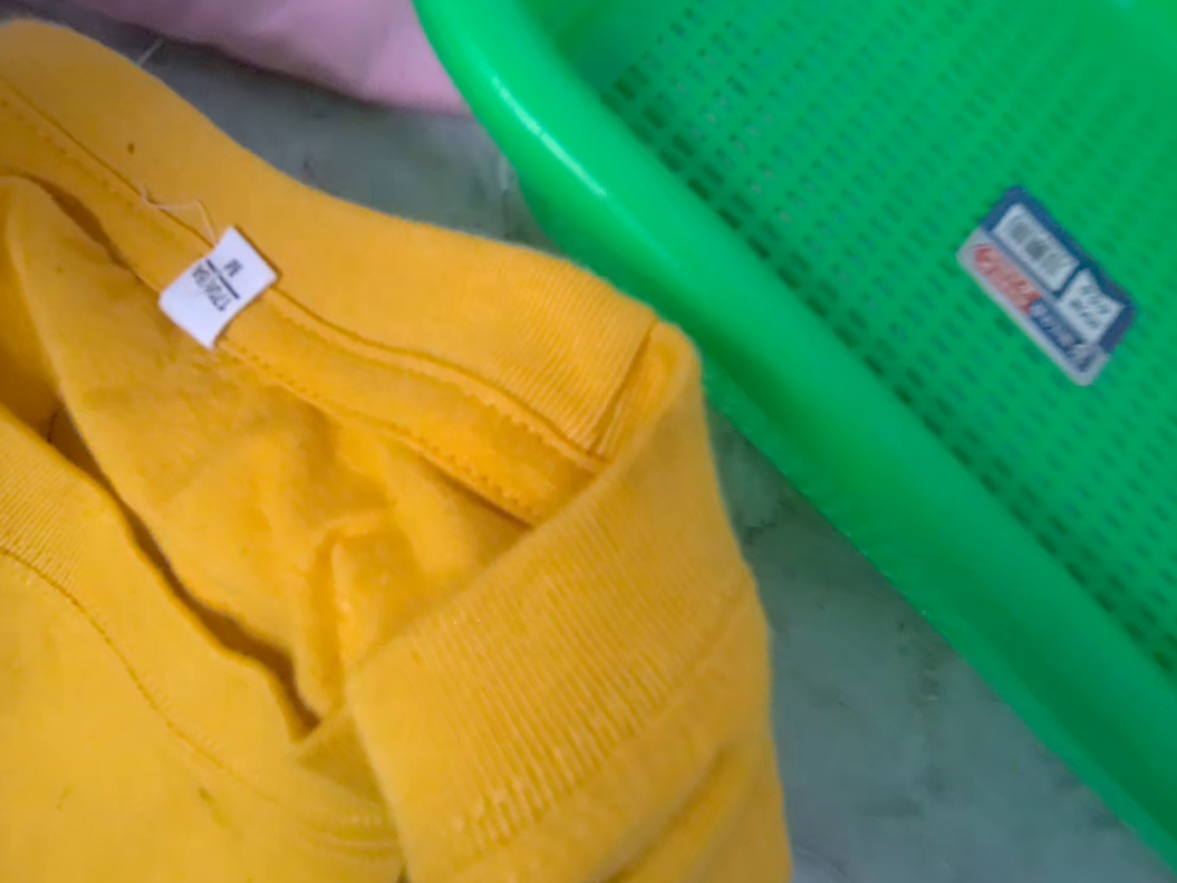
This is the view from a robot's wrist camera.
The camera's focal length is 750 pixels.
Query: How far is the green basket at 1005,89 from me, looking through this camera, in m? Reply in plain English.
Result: The depth of the green basket at 1005,89 is 0.241 m.
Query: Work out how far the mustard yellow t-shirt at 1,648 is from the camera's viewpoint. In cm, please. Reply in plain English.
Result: The camera is separated from the mustard yellow t-shirt at 1,648 by 12.5 cm.
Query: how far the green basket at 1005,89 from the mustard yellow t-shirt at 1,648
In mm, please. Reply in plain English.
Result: The green basket at 1005,89 and the mustard yellow t-shirt at 1,648 sit about 305 mm from each other.
